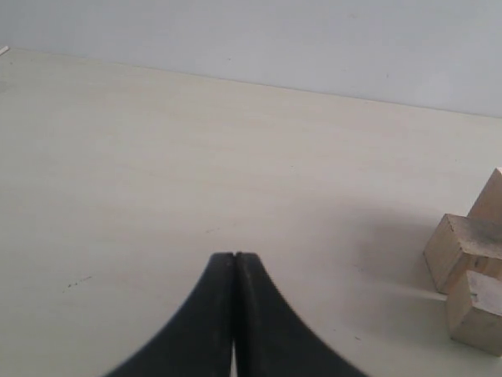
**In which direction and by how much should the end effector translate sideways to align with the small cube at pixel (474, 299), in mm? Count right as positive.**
+173

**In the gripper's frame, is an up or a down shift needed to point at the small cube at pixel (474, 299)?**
down

